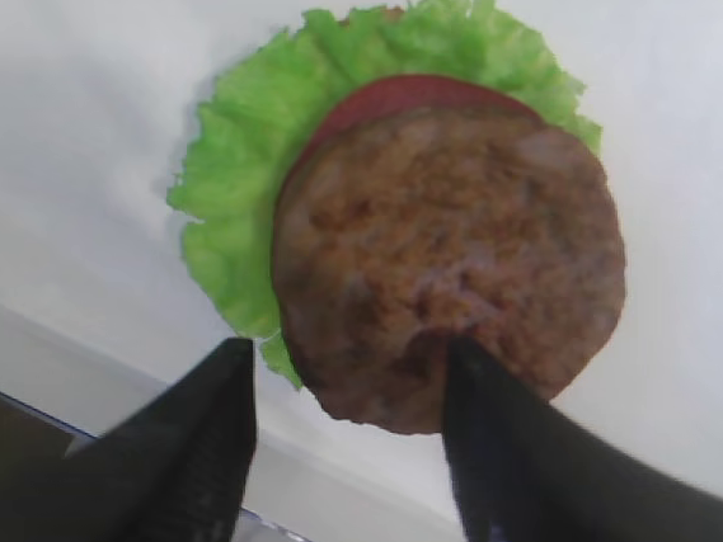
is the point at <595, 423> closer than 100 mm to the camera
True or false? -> False.
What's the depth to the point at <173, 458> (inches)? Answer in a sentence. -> In camera coordinates, the point at <173, 458> has a depth of 2.9 in.
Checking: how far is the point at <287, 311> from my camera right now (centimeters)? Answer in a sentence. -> The camera is separated from the point at <287, 311> by 16.5 cm.
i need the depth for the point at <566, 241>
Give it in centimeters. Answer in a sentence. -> The camera sees the point at <566, 241> at a depth of 15.2 cm.
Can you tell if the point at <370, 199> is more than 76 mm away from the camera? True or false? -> True.
